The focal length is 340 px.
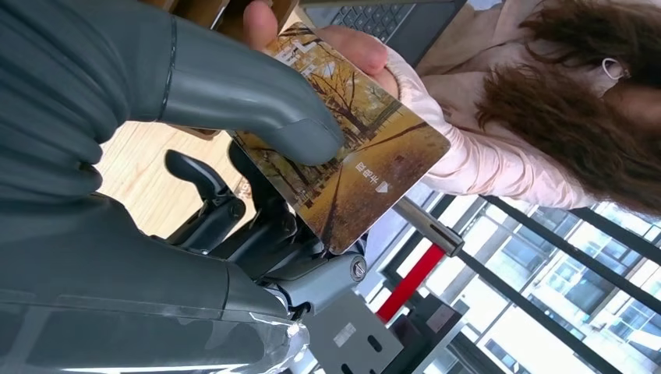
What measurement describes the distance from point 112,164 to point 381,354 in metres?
0.743

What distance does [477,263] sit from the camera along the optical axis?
298.4cm

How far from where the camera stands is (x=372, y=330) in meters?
0.868

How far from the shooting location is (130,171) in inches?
13.69

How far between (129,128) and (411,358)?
764 mm

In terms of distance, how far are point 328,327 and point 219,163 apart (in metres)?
0.657

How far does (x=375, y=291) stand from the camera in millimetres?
3048

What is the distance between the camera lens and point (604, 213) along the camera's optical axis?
2.522 metres

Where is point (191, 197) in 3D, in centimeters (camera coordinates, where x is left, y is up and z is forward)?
(17.4, -0.8, 42.2)

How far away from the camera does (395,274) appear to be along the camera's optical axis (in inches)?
119.62

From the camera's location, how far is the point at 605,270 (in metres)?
2.400

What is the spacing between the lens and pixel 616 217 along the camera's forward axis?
2.470 m

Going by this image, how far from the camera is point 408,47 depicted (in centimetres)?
51.6

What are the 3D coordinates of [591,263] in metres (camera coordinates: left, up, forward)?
(-1.948, -0.539, 2.472)

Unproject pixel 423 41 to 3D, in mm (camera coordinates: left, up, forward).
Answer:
(-150, 239, 532)
